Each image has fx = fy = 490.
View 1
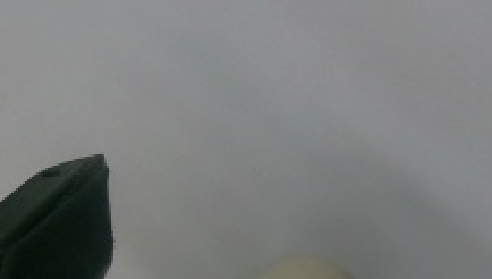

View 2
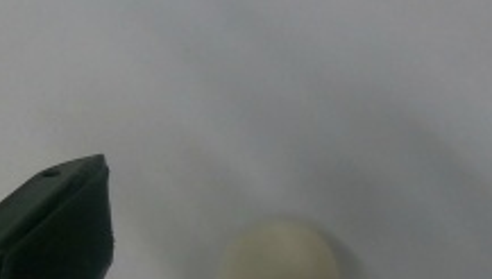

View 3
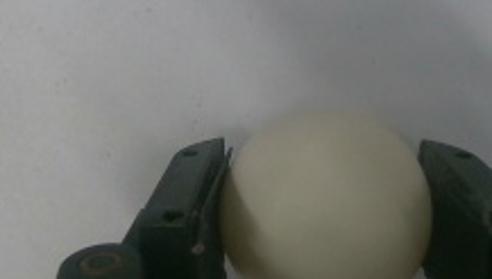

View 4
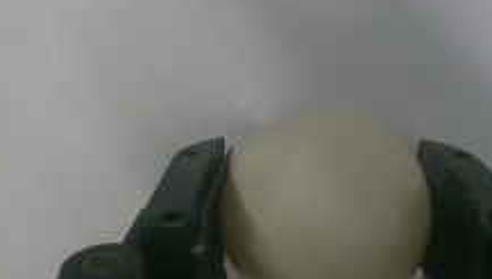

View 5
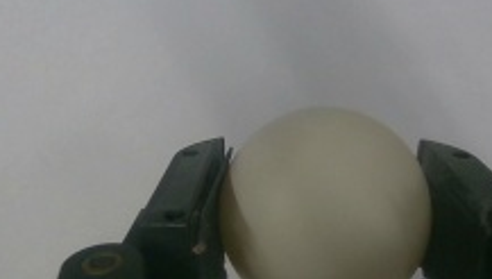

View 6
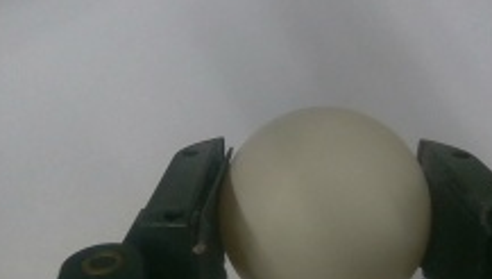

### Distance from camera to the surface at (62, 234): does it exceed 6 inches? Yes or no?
Yes

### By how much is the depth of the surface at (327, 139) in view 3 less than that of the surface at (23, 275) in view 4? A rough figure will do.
2 inches

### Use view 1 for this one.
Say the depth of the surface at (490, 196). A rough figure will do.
Approximately 9 inches

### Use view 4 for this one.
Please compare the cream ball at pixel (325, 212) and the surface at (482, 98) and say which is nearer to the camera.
The cream ball at pixel (325, 212)

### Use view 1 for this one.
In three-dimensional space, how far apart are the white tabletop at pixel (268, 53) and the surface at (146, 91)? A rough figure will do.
Approximately 3 inches

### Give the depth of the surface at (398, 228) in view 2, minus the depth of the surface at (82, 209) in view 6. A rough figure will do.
-3 inches

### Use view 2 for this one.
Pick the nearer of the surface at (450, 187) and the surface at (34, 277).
The surface at (34, 277)

